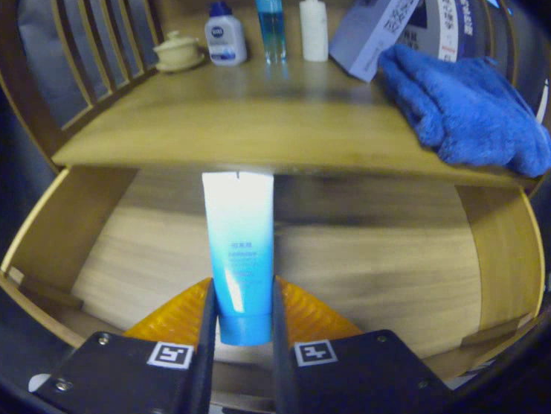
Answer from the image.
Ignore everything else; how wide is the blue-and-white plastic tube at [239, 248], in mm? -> 34mm
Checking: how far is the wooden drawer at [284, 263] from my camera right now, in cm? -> 22.7cm
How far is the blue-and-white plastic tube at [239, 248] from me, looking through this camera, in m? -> 0.124m
